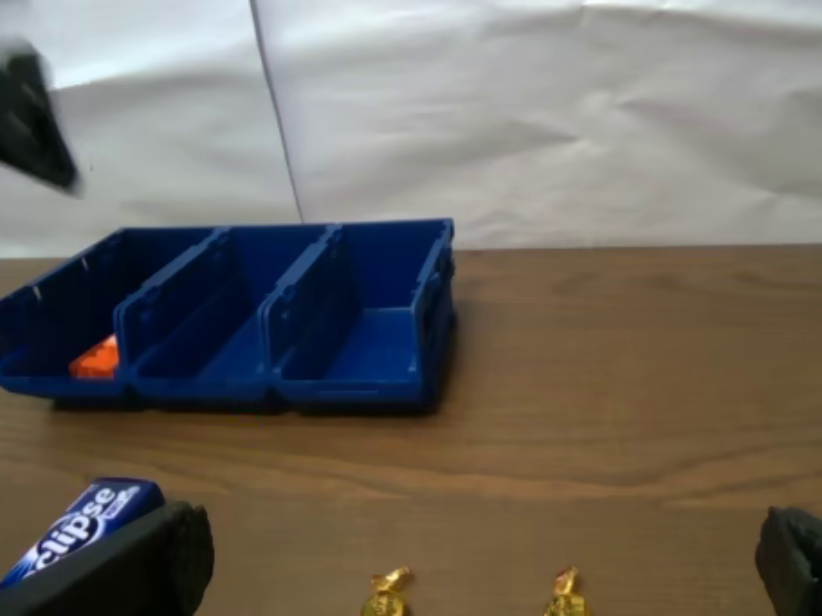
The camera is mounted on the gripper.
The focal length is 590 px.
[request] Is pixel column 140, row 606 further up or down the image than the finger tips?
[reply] down
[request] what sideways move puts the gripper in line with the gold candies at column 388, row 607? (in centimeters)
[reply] left: 4.8 centimeters
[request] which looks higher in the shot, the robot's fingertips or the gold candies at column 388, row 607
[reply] the robot's fingertips
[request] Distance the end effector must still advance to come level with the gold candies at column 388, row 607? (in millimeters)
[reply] approx. 99 millimeters
